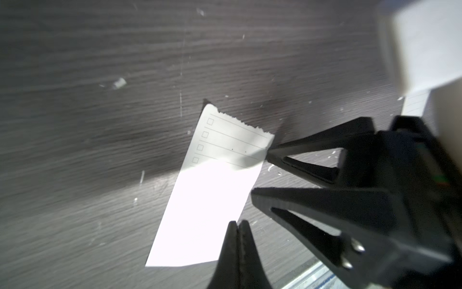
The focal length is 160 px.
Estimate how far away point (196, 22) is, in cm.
9.7
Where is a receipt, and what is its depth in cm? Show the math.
Position in the image: (228, 146)
Edges: (181, 265), (239, 120)
Span in pixels = sqrt((239 - 181)^2 + (265 - 120)^2) = 156 px
True span ≈ 13.3 cm
Depth = focal length * true span / span in pixels = 160 * 13.3 / 156 = 13.6 cm
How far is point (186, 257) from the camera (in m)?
0.145
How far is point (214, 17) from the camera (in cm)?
10.0
